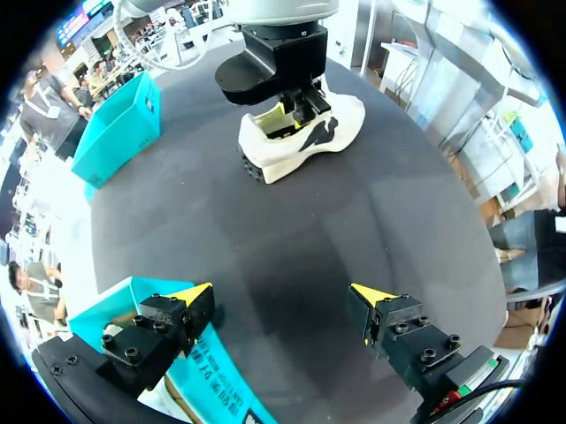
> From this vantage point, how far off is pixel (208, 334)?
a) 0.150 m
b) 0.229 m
b
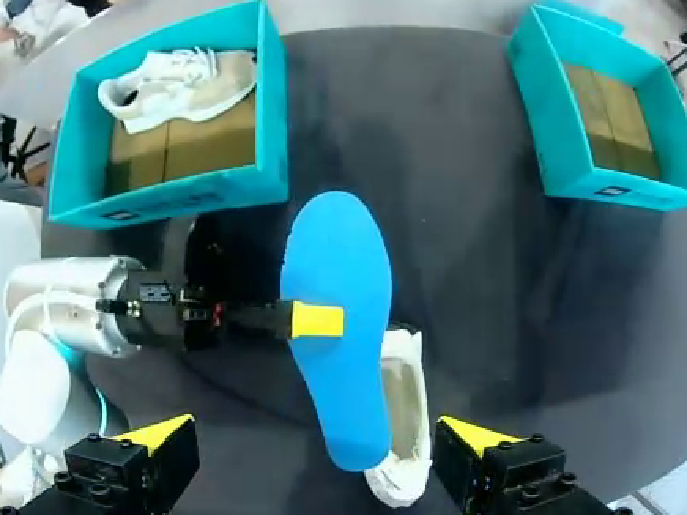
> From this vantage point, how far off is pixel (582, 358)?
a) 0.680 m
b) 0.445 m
b
